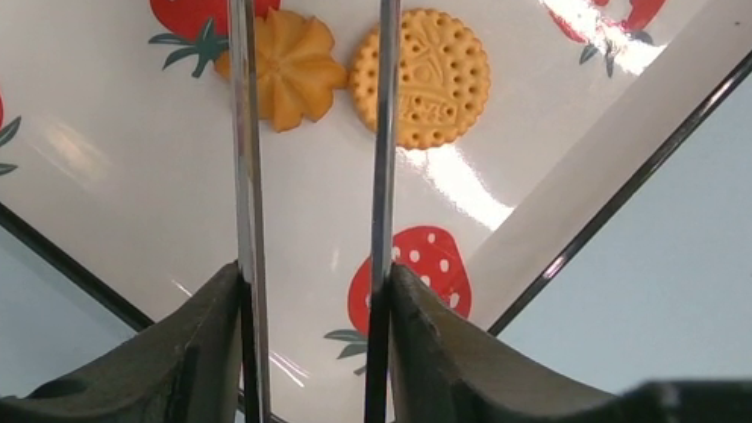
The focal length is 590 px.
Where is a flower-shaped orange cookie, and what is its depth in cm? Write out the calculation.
Position in the image: (287, 72)
Edge pixels: (299, 16), (303, 118)
Span in the image = √((303 − 299)² + (118 − 16)²) = 102 px
True span ≈ 3.5 cm
Distance from the camera = focal length × true span / span in the image = 590 × 3.5 / 102 = 20.2 cm
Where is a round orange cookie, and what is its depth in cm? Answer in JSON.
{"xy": [431, 78], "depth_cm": 20.4}
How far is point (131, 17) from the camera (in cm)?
20.9
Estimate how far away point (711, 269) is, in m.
0.23
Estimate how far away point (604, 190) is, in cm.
21.4
